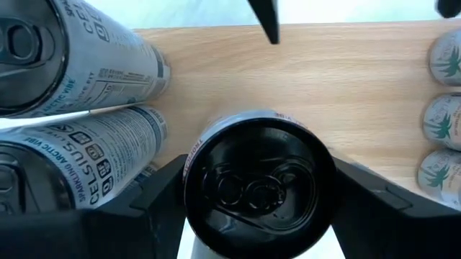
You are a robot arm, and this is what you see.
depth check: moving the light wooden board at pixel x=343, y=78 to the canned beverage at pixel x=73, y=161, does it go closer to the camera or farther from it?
Closer.
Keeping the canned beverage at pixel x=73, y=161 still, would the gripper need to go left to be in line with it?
Yep.
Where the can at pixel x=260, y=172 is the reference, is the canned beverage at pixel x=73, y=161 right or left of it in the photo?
Left.
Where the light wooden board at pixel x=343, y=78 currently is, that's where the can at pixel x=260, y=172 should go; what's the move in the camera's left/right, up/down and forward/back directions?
10.4 cm right, then 6.8 cm up, then 15.2 cm forward.
